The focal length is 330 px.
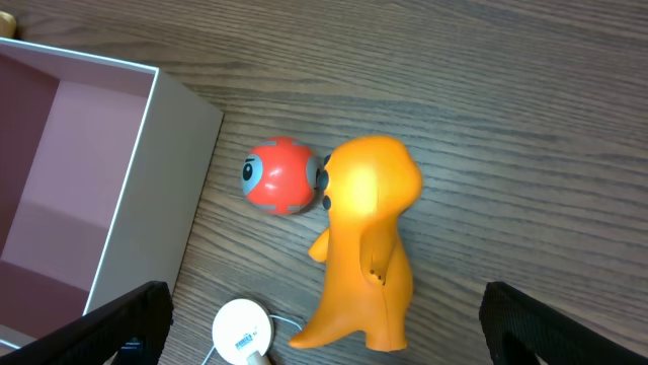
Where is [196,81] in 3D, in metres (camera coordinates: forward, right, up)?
(0.308, -0.117, 0.093)

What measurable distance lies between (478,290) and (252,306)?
0.17 meters

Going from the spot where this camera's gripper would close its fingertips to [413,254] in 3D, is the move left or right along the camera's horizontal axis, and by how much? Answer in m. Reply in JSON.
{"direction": "right", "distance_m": 0.072}

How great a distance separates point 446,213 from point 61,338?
24.3cm

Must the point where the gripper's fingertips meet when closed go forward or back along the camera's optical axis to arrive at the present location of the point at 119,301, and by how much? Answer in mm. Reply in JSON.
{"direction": "back", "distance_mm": 17}

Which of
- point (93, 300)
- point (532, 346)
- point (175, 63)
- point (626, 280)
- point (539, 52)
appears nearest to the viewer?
point (532, 346)

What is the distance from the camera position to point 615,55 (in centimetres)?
24.9

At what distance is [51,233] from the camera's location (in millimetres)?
312

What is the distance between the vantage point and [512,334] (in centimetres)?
7.9

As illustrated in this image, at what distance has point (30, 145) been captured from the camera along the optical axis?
0.32 metres

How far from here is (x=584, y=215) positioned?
9.40 inches

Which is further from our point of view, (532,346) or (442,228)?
(442,228)

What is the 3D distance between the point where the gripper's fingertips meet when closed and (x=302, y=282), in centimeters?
18.0

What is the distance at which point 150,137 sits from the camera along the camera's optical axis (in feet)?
0.71

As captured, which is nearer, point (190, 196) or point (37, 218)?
point (190, 196)

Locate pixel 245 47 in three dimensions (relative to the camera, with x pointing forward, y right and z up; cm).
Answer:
(30.4, -7.0, 12.4)

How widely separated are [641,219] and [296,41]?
0.30m

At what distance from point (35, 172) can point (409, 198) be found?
358 mm

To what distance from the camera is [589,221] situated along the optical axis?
238 millimetres

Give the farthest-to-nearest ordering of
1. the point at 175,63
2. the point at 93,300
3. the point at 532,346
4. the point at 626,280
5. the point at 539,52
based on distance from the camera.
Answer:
the point at 175,63, the point at 539,52, the point at 626,280, the point at 93,300, the point at 532,346

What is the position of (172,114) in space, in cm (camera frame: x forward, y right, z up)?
(23.3, -10.6, 4.8)

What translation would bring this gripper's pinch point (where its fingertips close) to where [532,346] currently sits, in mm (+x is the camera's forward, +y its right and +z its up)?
(-23, 47, -2)

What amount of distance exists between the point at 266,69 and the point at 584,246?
11.40 inches

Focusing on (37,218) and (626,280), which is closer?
(626,280)

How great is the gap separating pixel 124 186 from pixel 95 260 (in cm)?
14.5

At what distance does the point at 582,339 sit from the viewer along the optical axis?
0.06m

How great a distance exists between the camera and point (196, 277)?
284 millimetres
